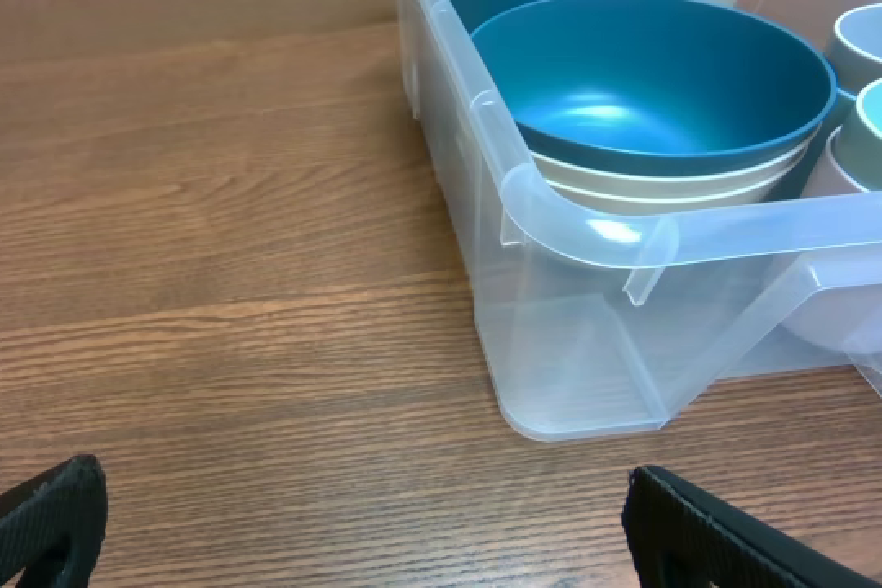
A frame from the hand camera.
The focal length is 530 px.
fingers to the large blue bowl at (655, 87) how far 0.332 meters
what's the forward distance to the white bowl at (619, 185) from the fingertips along the gripper's axis 0.150 meters
What's the vertical misalignment between the gripper heading and the white bowl at (619, 185), seen in the wrist cam? up 0.016 meters
